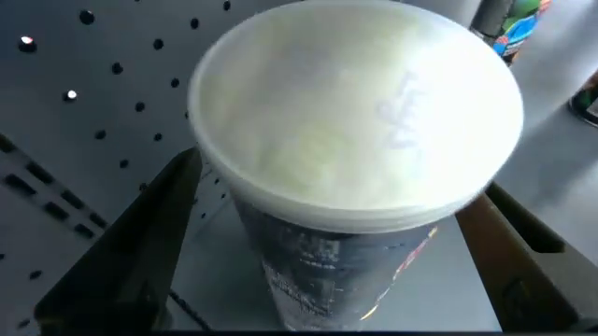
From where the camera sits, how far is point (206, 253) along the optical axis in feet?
0.874

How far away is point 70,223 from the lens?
6.97 inches

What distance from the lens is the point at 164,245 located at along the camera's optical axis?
0.092 metres

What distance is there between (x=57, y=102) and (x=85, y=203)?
62 millimetres

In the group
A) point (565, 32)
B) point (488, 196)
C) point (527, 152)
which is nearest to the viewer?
point (488, 196)

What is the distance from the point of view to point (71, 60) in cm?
13.9

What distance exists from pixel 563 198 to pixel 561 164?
4.3 cm

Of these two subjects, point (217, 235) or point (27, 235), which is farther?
point (217, 235)

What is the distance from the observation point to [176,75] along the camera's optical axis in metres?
0.182

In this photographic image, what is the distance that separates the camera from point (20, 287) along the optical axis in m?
0.172

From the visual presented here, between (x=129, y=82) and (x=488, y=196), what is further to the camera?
(x=129, y=82)

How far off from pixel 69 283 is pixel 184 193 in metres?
0.044

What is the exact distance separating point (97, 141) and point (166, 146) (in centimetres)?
4.1

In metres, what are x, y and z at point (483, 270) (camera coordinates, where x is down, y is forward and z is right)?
(0.030, 0.097, 0.058)

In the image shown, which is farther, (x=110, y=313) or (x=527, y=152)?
(x=527, y=152)

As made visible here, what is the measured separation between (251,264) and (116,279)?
0.645 feet

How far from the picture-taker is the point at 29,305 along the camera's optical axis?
181 mm

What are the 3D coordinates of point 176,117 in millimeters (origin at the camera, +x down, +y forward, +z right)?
(-36, 197, -77)

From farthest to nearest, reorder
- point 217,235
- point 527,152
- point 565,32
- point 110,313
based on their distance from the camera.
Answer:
1. point 565,32
2. point 527,152
3. point 217,235
4. point 110,313

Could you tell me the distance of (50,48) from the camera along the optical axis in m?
0.132

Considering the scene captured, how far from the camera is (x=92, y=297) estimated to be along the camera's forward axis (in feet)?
0.218

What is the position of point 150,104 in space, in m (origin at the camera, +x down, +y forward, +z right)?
(-0.040, 0.179, -0.084)
